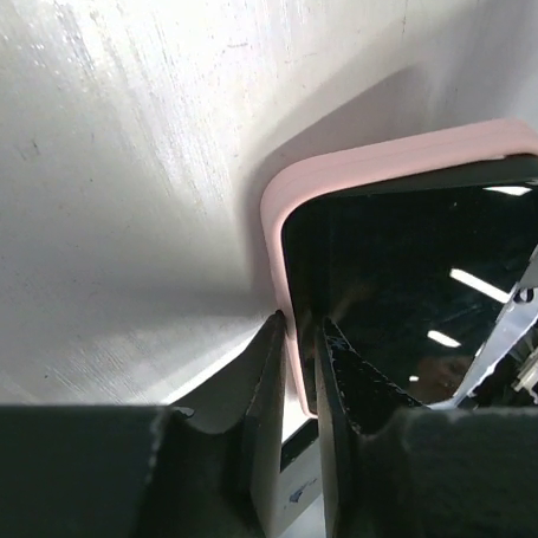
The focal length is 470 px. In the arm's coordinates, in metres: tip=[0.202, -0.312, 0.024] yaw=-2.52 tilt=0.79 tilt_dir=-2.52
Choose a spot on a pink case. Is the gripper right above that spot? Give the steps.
Pink case: at (319, 175)
Going straight down, the gripper lands at: (300, 324)
Error right in the image ≈ 0.005 m
Error up in the image ≈ 0.058 m
Image right, in the arm's axes = (cos(yaw), sin(yaw)) = (cos(-2.52), sin(-2.52)) = (-0.813, -0.582)
Image up, in the arm's axes = (-sin(yaw), cos(yaw)) = (0.582, -0.813)
Move = error right · image right + error up · image up = 0.005 · (-0.813, -0.582) + 0.058 · (0.582, -0.813) = (0.030, -0.050) m
Goal = tip + move = (0.202, -0.312) + (0.030, -0.050) = (0.232, -0.362) m
Distance to move = √(0.030² + (-0.050)²) = 0.058 m
Lined up (within 0.02 m)? 0.058 ≥ 0.02, so no
